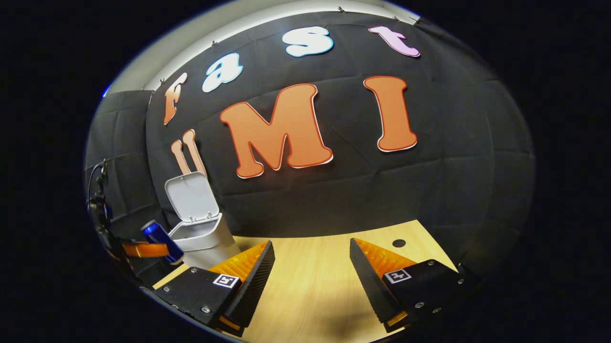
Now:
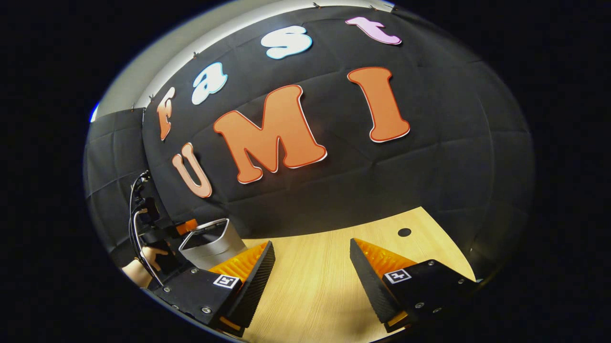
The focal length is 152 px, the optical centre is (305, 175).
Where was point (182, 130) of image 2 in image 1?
[186, 116]
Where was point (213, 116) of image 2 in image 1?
[221, 105]
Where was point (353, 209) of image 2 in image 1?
[351, 216]
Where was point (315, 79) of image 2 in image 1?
[331, 81]
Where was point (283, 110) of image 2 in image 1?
[294, 108]
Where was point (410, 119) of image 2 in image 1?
[418, 132]
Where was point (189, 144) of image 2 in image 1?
[191, 130]
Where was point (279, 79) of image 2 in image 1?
[295, 76]
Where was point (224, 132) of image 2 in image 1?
[230, 123]
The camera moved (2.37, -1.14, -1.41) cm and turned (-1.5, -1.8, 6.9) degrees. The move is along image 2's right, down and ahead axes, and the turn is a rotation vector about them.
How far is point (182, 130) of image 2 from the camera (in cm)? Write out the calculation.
Same point in image 1: (186, 116)
Lens distortion: too large to triangulate
Depth by eye: about 55.5 cm
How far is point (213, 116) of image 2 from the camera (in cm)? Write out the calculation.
Same point in image 1: (221, 105)
Lens distortion: too large to triangulate
Depth by eye: about 52.1 cm
